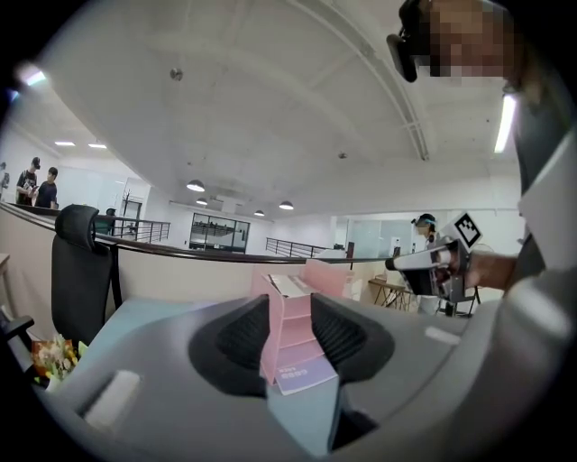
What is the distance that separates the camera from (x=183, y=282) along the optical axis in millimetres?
545

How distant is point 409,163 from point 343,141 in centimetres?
186.6

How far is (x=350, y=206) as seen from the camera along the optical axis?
3.98m

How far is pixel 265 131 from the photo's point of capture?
2753mm

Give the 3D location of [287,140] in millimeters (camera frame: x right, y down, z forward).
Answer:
(-77, -2178, 3025)

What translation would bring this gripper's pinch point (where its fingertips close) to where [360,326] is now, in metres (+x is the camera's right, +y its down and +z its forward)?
(0.026, -0.005, -0.057)

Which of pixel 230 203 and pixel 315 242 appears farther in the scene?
pixel 230 203

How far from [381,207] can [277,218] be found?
471.4 cm

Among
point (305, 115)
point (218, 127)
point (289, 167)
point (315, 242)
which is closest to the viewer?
point (305, 115)

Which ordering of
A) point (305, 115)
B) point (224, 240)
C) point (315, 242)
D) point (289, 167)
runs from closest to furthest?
point (305, 115) → point (289, 167) → point (315, 242) → point (224, 240)

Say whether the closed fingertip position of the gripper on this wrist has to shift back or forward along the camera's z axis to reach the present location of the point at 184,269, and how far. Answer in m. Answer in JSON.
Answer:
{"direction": "forward", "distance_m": 0.444}

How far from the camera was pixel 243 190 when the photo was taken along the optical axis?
236.81 inches

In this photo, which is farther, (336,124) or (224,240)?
(224,240)

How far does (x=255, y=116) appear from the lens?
2334 millimetres

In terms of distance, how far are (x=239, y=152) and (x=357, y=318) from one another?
442.1 cm

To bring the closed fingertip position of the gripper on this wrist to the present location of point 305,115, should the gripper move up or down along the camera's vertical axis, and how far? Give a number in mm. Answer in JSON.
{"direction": "up", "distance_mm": 2299}

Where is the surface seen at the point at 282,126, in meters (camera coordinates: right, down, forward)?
(-0.169, -2.251, 2.602)

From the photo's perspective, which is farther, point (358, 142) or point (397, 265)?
point (358, 142)

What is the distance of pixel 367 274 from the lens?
5.164 feet

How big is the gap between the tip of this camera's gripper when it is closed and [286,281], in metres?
0.43

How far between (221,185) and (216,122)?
350.3 cm

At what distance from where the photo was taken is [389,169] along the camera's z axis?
10.018ft

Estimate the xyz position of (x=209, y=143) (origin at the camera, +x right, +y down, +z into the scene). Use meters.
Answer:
(-2.218, -2.307, 3.046)

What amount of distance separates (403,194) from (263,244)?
6.01 metres

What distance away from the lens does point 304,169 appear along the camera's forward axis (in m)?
4.20

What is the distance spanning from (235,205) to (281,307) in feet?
21.68

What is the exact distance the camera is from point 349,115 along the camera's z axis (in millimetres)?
2045
